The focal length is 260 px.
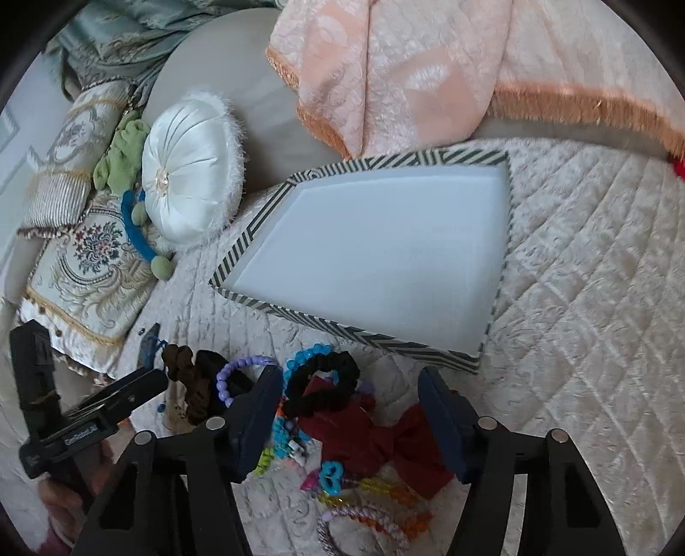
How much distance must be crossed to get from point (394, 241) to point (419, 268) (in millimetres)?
47

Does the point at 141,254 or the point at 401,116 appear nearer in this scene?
the point at 401,116

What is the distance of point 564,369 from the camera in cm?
12.4

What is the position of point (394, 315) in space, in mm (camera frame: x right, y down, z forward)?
(39, 10, 206)

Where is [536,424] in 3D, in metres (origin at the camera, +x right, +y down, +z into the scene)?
(0.116, 0.073, 0.116)

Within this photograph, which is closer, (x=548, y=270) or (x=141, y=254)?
(x=548, y=270)

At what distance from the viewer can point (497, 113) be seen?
24.2cm

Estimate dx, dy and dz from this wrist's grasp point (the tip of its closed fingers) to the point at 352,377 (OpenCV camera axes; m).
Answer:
(0.003, 0.008, 0.026)

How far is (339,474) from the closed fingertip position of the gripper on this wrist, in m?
0.070

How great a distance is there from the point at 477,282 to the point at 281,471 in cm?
21.2

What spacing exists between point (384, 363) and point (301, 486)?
0.108m

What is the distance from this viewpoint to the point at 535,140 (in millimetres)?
246

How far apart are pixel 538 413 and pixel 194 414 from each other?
0.258 m

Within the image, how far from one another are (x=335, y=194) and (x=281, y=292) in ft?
0.547

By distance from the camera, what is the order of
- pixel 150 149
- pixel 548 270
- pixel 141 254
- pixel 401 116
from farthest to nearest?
pixel 141 254, pixel 150 149, pixel 401 116, pixel 548 270

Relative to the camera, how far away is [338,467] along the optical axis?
142 mm

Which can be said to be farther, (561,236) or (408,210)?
(408,210)

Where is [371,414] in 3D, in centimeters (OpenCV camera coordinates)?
(1.8, 7.6, 17.1)

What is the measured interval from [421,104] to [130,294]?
76.0 cm

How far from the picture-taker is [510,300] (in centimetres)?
16.9

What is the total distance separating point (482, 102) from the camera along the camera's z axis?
233 millimetres

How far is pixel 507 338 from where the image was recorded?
15.6 centimetres

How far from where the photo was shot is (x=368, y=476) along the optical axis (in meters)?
0.140

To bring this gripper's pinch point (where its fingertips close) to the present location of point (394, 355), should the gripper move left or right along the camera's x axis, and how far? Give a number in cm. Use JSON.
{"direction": "right", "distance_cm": 3.5}

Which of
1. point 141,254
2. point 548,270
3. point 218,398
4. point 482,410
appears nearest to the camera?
point 482,410

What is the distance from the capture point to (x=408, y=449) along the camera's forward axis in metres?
0.130

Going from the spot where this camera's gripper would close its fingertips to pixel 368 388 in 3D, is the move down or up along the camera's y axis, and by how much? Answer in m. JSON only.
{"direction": "down", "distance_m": 0.024}
